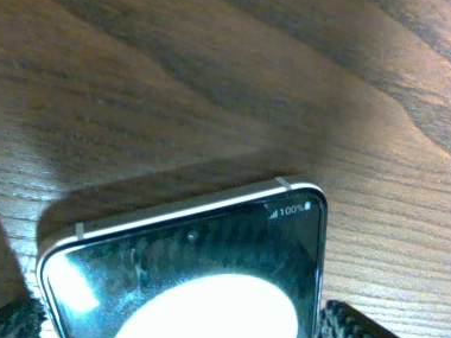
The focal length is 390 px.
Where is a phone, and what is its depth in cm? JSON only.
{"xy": [180, 282], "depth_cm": 9.4}
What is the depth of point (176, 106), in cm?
8.4
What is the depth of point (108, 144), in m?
0.083
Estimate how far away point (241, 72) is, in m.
0.085
